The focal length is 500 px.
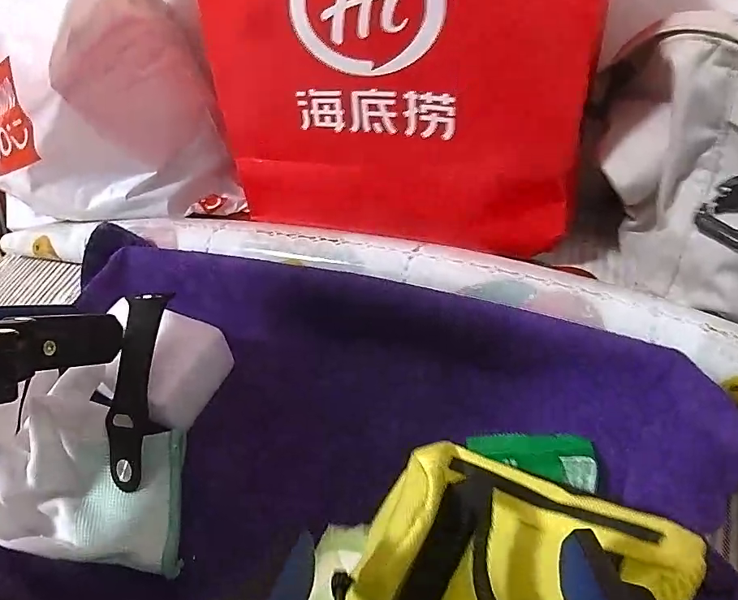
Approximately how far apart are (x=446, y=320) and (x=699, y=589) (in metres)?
0.16

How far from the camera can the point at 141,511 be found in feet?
0.61

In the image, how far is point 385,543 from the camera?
0.13m

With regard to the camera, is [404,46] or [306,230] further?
[306,230]

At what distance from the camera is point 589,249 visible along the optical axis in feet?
1.03

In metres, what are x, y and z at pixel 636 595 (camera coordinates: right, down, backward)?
(0.048, 0.052, -0.069)

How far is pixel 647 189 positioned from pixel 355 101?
172 mm

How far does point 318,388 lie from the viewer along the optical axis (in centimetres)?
23.8

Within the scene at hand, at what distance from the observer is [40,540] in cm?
17.1

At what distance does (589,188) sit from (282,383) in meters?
0.23

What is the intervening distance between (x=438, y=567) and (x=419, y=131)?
22.3 cm

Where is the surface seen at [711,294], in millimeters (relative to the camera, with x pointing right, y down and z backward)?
(188, -12, -232)

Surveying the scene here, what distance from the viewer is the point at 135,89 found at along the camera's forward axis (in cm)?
30.3

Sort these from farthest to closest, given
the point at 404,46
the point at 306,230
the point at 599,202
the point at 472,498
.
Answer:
the point at 599,202 > the point at 306,230 > the point at 404,46 > the point at 472,498

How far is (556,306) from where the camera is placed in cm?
22.3

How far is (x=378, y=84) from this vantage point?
0.848 feet

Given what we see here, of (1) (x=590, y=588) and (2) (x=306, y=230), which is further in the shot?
(2) (x=306, y=230)

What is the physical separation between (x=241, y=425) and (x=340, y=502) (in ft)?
0.21

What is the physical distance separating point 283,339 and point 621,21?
0.29 meters

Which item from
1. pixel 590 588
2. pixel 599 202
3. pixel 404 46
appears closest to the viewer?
pixel 590 588

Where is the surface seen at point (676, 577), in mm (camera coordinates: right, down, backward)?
(88, 77, -107)

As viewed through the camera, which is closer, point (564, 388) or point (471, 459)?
point (471, 459)

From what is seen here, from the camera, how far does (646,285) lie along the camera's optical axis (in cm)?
27.2
